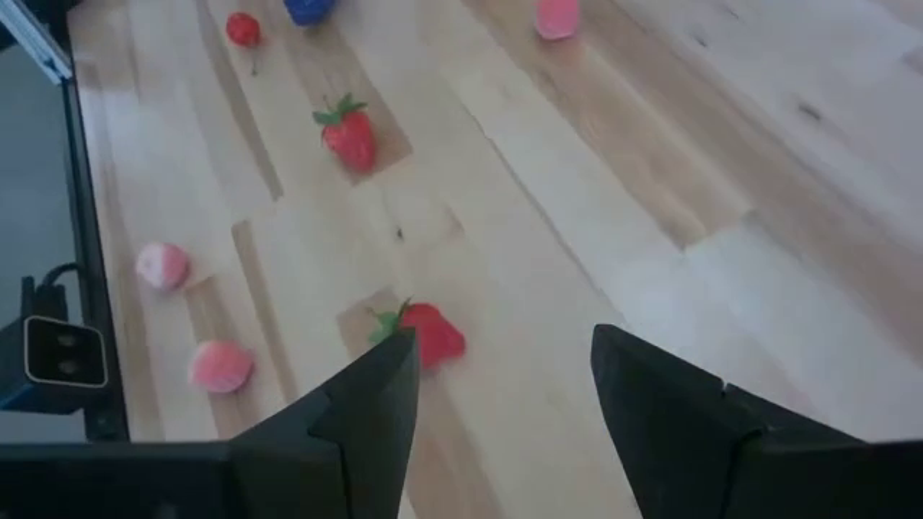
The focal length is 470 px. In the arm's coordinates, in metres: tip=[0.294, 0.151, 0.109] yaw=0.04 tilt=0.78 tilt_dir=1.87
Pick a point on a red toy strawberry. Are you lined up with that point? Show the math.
Red toy strawberry: pixel (348, 134)
Going straight down, the gripper lands at: (552, 399)
Gap right in the image ≈ -0.113 m
Gap up in the image ≈ 0.158 m
Image right, in the arm's axes = (cos(yaw), sin(yaw)) = (cos(0.04), sin(0.04)) = (0.999, 0.040)
Image up, in the arm's axes = (-sin(yaw), cos(yaw)) = (-0.040, 0.999)
Move = gap right * image right + gap up * image up = -0.113 * (0.999, 0.040) + 0.158 * (-0.040, 0.999) = (-0.119, 0.153) m
Target = tip + move = (0.294, 0.151) + (-0.119, 0.153) = (0.175, 0.304) m
Distance to move = sqrt((-0.119)^2 + 0.153^2) = 0.194 m
Lined up (within 0.02 m)? 0.194 >= 0.02, so no
